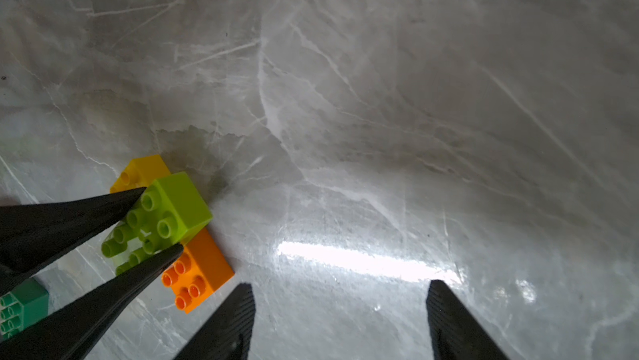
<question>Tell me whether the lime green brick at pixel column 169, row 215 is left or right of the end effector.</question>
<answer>left</answer>
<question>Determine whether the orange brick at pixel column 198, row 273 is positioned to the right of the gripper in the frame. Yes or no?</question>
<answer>no</answer>
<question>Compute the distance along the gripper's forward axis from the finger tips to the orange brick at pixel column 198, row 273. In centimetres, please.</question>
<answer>5.4 cm</answer>
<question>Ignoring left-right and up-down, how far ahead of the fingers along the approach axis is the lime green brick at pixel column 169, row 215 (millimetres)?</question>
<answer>47 mm</answer>
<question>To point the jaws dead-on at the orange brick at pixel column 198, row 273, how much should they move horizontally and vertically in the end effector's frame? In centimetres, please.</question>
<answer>left 8.5 cm, down 5.4 cm</answer>
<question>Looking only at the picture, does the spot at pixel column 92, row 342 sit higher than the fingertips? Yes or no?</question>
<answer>no</answer>
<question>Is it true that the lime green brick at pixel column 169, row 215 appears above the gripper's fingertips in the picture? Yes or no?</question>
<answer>yes</answer>
